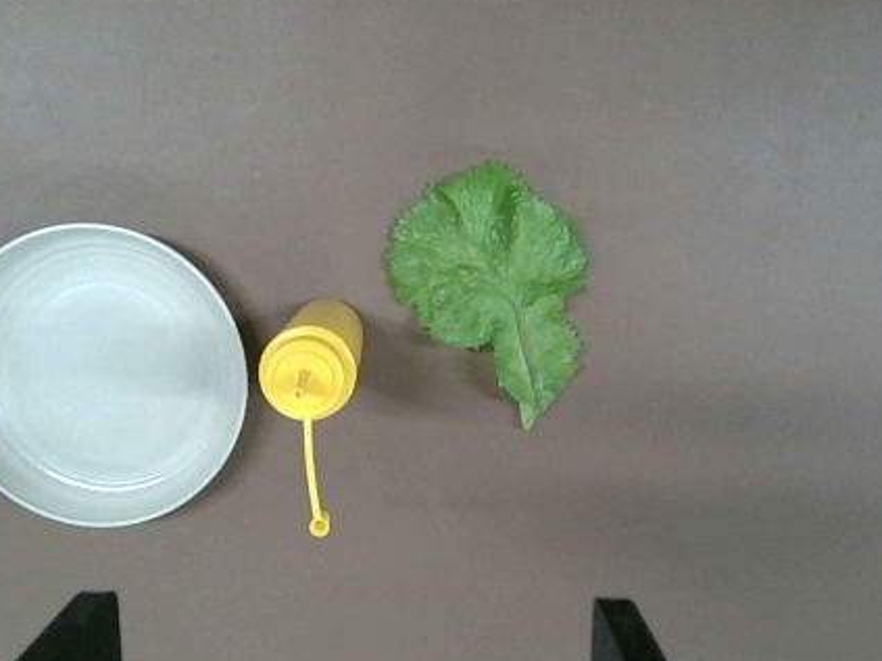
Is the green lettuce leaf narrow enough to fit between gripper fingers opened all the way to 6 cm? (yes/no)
No.
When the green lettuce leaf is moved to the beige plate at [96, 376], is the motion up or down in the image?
Down.
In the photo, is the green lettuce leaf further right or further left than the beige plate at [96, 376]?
Right.
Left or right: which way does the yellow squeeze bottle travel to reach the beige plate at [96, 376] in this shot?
Left.
